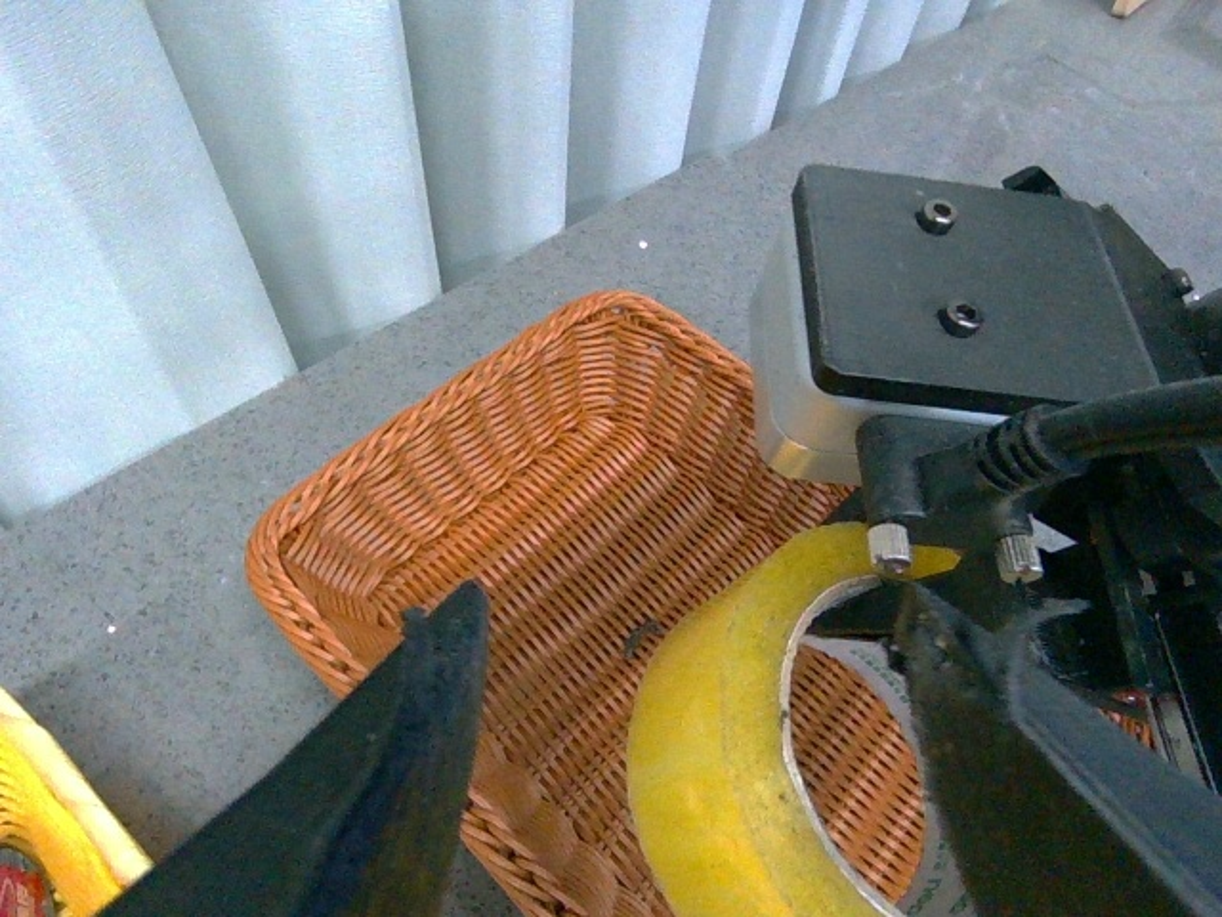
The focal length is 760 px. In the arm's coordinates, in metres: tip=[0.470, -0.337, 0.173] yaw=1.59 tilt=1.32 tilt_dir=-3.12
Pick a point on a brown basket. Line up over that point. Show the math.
Brown basket: pixel (583, 476)
Going straight down, the gripper lands at: (655, 776)
Gap right in the picture ≈ -0.020 m
Gap up in the picture ≈ 0.231 m
Picture right, in the arm's axes = (cos(yaw), sin(yaw)) = (cos(1.59), sin(1.59)) = (-0.019, 1.000)
Picture up, in the arm's axes = (-sin(yaw), cos(yaw)) = (-1.000, -0.019)
Move = gap right × picture right + gap up × picture up = -0.020 × (-0.019, 1.000) + 0.231 × (-1.000, -0.019) = (-0.231, -0.024) m
New position = tip + move = (0.470, -0.337) + (-0.231, -0.024) = (0.239, -0.361) m
Distance to move = √((-0.231)² + (-0.024)²) = 0.232 m
Lined up before the move (within 0.02 m)? 0.232 ≥ 0.02, so no
